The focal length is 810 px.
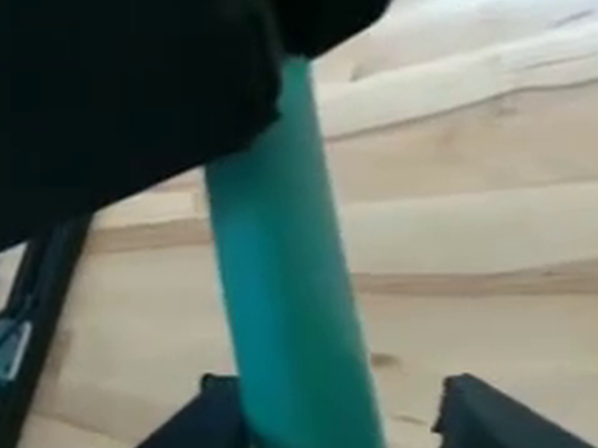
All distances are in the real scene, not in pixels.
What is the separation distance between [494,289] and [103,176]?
1.112 ft

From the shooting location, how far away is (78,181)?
0.07 m

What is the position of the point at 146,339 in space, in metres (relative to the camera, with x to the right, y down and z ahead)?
(-0.111, 0.084, 0.584)

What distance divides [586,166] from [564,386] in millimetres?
103

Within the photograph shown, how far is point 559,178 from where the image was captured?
15.18 inches

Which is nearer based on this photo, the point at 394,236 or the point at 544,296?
the point at 544,296

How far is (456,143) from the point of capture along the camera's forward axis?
1.447 feet

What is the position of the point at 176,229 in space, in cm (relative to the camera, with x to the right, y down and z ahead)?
(-9.3, 0.4, 61.5)

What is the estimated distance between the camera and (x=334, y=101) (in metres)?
0.53

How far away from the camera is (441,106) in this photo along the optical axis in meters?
0.46

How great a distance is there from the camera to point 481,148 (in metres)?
0.43

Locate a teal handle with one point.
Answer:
[304,336]

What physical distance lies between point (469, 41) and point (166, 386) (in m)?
0.29

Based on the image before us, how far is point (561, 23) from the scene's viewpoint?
423 millimetres

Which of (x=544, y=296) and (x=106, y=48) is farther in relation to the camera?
(x=544, y=296)

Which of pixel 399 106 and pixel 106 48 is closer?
pixel 106 48

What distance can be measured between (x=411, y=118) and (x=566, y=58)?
0.10 meters

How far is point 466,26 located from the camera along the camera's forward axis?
0.47 metres
